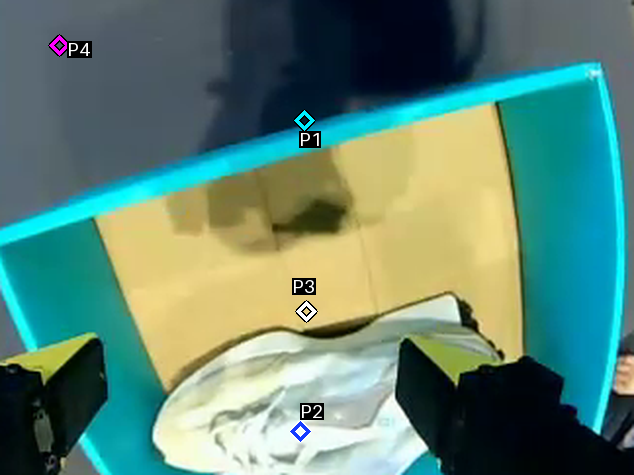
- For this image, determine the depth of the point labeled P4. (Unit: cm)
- 27.7 centimetres
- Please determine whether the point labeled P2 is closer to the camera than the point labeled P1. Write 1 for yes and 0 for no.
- 1
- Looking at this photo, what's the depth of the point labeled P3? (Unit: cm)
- 35.3 centimetres
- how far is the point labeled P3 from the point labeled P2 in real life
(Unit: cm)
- 11.4 centimetres
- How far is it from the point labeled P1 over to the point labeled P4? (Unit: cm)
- 22.4 centimetres
